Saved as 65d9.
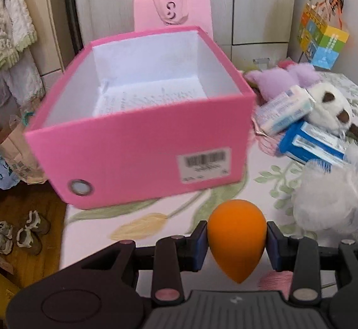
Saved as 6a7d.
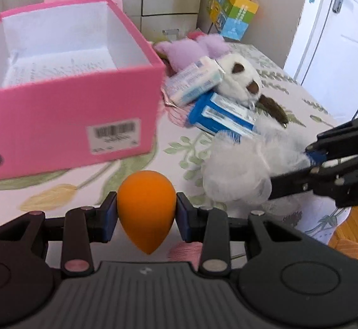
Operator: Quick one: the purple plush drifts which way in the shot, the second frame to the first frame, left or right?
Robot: right
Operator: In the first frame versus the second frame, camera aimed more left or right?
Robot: left
